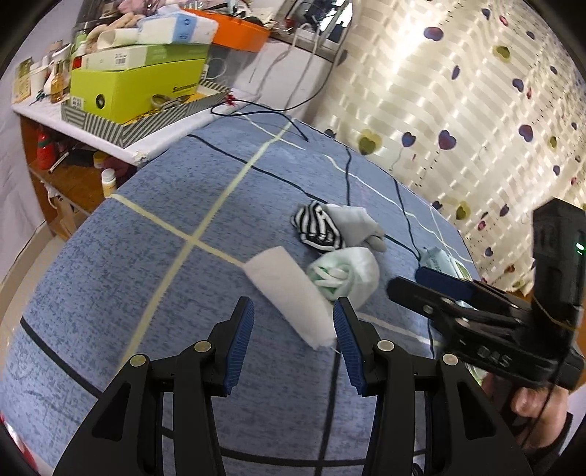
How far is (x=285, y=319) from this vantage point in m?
0.189

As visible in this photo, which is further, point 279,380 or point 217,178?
point 217,178

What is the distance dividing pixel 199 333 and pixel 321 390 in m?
0.110

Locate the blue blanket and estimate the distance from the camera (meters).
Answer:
(128, 293), 0.140 meters

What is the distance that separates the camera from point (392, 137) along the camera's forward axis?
0.517 m

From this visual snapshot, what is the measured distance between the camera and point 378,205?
42.0 cm

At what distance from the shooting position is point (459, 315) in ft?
0.332

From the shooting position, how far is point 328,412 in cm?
15.0

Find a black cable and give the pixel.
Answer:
(299, 130)

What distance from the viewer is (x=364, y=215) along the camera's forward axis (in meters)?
0.268

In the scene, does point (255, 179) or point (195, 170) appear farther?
point (255, 179)

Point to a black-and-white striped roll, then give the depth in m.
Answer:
[317,229], 0.245 m

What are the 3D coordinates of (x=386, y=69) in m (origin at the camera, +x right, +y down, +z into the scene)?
(0.245, -0.455, 0.410)

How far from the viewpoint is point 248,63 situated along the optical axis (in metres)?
0.504

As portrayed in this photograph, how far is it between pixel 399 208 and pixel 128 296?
51.6 cm

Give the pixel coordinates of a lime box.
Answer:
(136, 88)

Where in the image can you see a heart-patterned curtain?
(458, 92)

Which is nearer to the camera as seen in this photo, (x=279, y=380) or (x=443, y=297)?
(x=443, y=297)

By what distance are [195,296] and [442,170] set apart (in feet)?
2.547

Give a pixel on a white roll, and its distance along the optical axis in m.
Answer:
(289,297), 0.191 m

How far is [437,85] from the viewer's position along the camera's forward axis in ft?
1.267

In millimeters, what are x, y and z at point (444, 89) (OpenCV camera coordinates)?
(421, -428, 394)

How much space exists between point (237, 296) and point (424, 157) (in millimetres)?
711
